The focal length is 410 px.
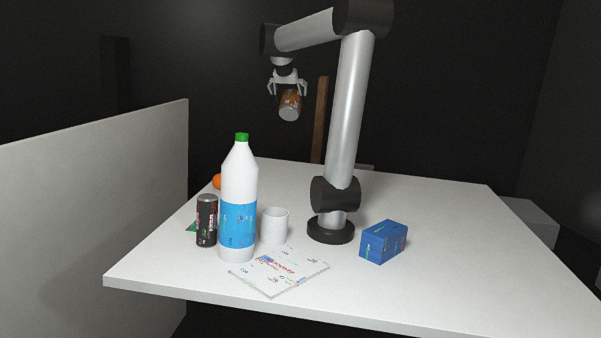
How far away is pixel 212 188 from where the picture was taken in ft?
4.84

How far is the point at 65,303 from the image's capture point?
47.55 inches

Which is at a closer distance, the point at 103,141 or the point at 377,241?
the point at 377,241

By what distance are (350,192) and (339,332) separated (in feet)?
4.53

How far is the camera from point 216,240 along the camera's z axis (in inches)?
43.14

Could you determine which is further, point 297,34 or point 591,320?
point 297,34

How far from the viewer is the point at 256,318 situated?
2.28 m

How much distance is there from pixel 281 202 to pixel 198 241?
1.372 ft

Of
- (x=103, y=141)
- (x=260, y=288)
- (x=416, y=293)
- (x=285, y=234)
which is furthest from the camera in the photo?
(x=103, y=141)

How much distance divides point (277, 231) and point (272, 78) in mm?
669

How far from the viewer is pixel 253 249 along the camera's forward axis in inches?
39.99

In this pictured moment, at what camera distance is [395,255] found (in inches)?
43.25

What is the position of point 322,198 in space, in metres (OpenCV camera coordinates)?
(0.060, 0.078, 1.092)

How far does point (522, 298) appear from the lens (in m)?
0.95

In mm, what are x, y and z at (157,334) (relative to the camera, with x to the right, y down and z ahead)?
(-667, 777, 1912)

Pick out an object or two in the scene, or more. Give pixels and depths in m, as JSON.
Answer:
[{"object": "box", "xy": [383, 241], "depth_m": 1.022}, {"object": "can", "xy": [206, 220], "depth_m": 1.023}, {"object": "book", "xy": [279, 271], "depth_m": 0.952}, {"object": "jar", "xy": [290, 104], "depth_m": 1.565}]

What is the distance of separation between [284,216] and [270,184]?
512mm

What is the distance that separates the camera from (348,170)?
1.10 metres
